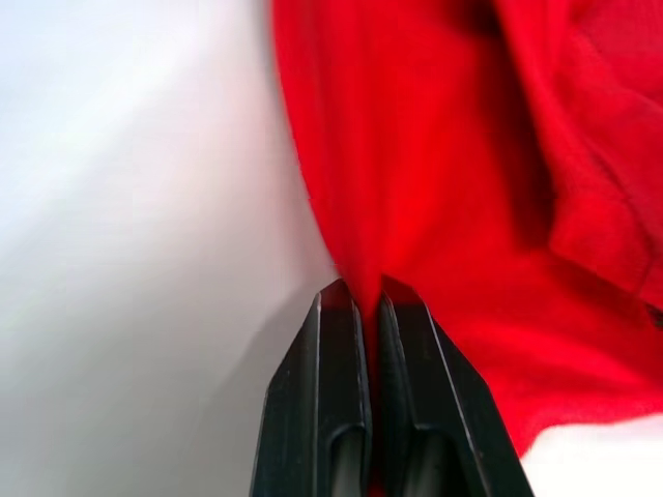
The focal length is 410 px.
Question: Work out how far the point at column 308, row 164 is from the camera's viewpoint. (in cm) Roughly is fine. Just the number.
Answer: 11

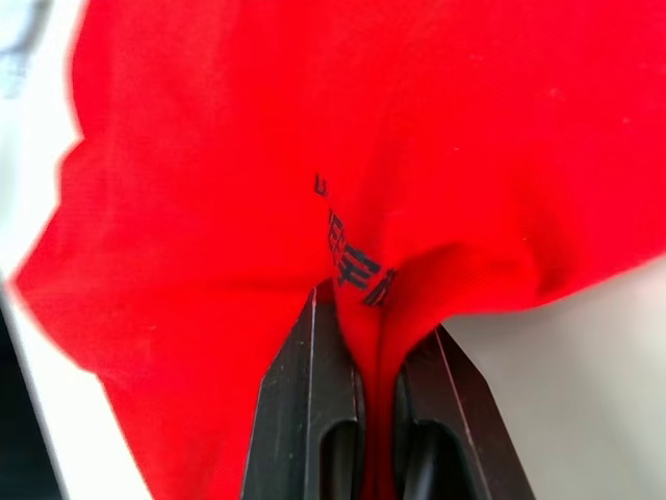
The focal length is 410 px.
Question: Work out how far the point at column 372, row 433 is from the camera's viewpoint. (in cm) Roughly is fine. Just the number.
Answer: 6

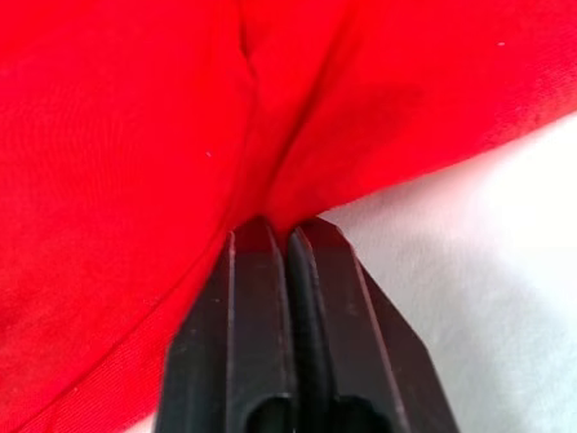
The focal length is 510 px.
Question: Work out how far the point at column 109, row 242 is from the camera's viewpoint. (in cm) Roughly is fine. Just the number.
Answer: 11

